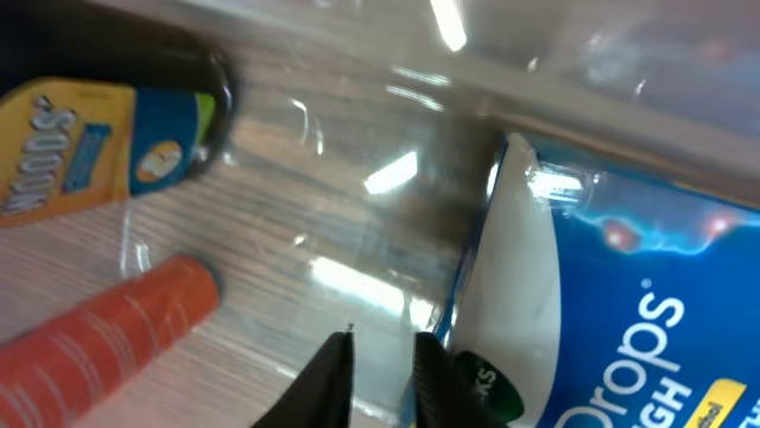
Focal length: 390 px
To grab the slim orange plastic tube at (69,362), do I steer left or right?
left
